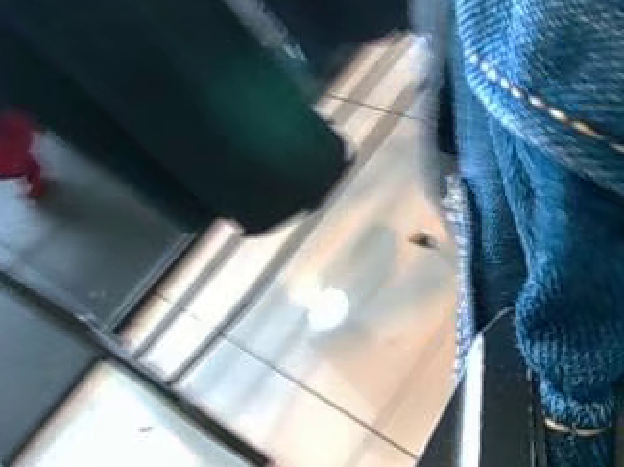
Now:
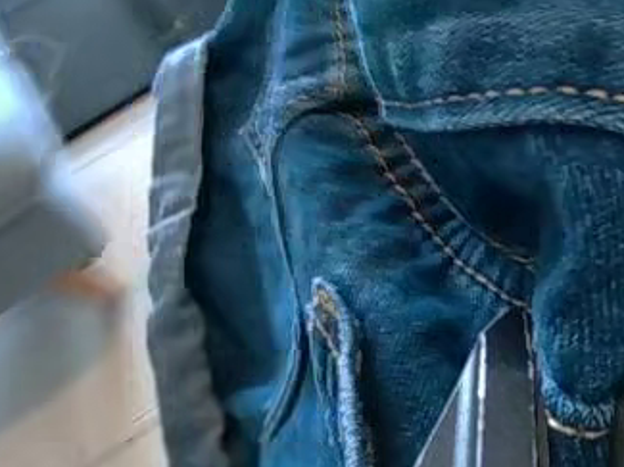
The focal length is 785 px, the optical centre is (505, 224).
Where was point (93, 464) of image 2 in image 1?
out of view
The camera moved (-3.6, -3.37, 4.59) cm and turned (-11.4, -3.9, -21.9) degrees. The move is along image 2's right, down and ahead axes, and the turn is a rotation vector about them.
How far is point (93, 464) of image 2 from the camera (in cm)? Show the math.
In image 1: out of view, so can't triangulate
Depth by eye ~ 100.9 cm
